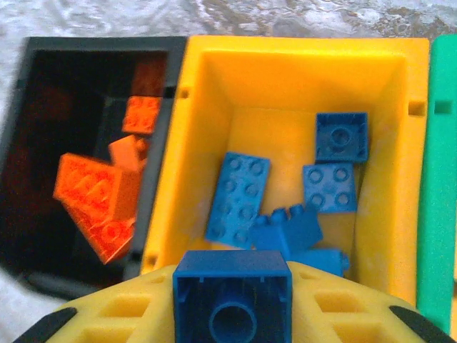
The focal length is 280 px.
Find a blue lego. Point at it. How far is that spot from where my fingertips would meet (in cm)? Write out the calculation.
Where the fingertips would meet: pixel (232, 277), depth ≈ 9.3 cm
Blue lego: pixel (233, 296), depth ≈ 7.8 cm
Ahead = object depth - fingertip depth = 7.8 - 9.3 = -1.5 cm
Right of the fingertips ≈ 0.0 cm
Down from the fingertips ≈ 0.0 cm
Distance = √(ahead² + right² + down²) = √((-1.5)² + 0.0² + 0.0²) = 1.5 cm
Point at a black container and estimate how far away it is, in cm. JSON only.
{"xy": [93, 46], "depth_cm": 17.3}
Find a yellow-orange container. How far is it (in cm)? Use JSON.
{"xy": [285, 50], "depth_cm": 14.1}
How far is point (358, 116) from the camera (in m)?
0.176
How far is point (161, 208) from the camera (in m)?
0.142
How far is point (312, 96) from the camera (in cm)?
17.6
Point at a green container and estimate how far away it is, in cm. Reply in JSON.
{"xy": [435, 179], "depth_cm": 11.5}
